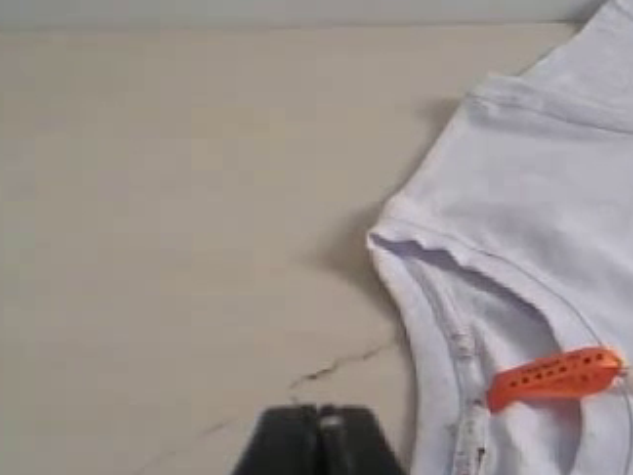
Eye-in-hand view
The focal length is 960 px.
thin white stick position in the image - thin white stick not found
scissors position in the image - scissors not found
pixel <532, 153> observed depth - 21 inches
